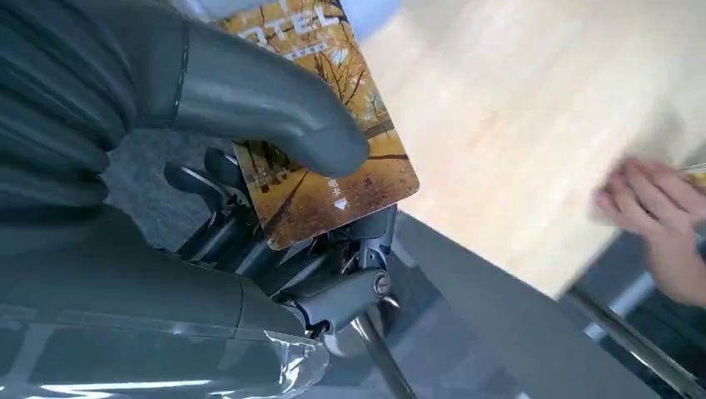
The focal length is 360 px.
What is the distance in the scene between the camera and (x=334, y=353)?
1.597m

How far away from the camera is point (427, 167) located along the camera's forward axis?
0.276m
